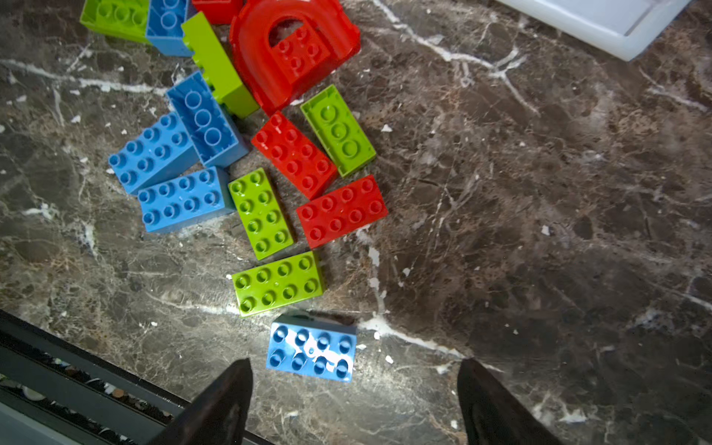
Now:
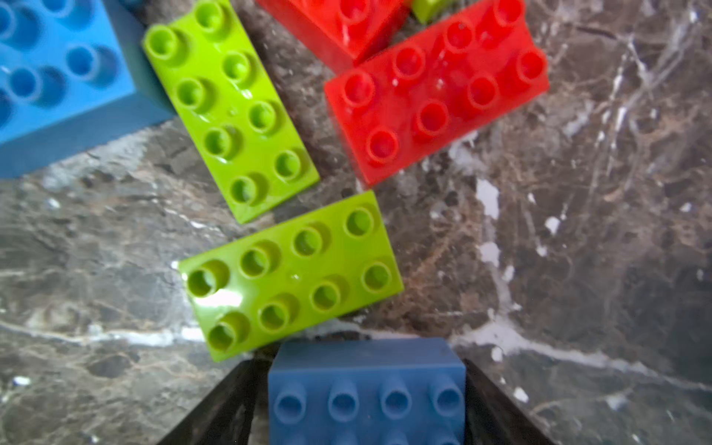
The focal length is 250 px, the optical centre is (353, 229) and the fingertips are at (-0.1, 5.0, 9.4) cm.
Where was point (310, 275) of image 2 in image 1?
[282, 283]
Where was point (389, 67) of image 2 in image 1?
[320, 204]
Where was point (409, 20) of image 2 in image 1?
[335, 181]
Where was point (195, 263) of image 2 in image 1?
[237, 275]
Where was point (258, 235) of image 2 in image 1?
[263, 266]
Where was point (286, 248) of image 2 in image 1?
[274, 272]
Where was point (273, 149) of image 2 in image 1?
[274, 230]
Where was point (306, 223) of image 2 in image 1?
[283, 262]
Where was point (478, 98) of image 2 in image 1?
[353, 218]
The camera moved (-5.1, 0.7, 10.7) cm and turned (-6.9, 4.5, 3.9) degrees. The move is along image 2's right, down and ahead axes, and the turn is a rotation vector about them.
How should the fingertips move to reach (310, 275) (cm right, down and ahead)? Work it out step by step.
In image 1: (282, 283)
Lens distortion: small
Corrected for the turn = (282, 283) rotated by (6.9, -4.5, -3.9) degrees = (265, 258)
Parallax in x = 265 - 310 = -45 px
Pixels from centre = 265 - 353 = -88 px
Depth = (focal length × move right - pixels from centre × move ahead) / parallax = (250 × (-5.1) - (-88) × 10.7) / (-45) = (-1275 - (-941.6)) / (-45) = -333.4 / (-45) = 7.4 cm
Right of the camera = (x - centre x) × depth / focal length = (310 - 353) × 7.4 / 250 = -1.3 cm
Down from the camera = (y - centre y) × depth / focal length = (275 - 229) × 7.4 / 250 = 1.4 cm
Offset = (right, down, depth) - fingertips = (-1.3, 1.4, 7.4) - (-0.1, 5.0, 9.4) = (-1.2, -3.6, -2.0) cm
Between the fingers? no
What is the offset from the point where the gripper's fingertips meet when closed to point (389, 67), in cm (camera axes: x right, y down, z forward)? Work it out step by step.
In image 1: (320, 204)
Lens distortion: small
Corrected for the turn = (320, 204) rotated by (6.9, -4.5, -3.9) degrees = (296, 176)
Parallax in y = 176 - 67 = 109 px
Pixels from centre = 176 - 229 = -53 px
Depth = (focal length × move down - pixels from centre × move ahead) / parallax = (250 × 0.7 - (-53) × 10.7) / 109 = (175 - (-567.1)) / 109 = 742.1 / 109 = 6.8 cm
Right of the camera ≈ 1.0 cm
Down from the camera ≈ -4.1 cm
Offset = (right, down, depth) - fingertips = (1.0, -4.1, 6.8) - (-0.1, 5.0, 9.4) = (1.1, -9.1, -2.6) cm
Between the fingers? no
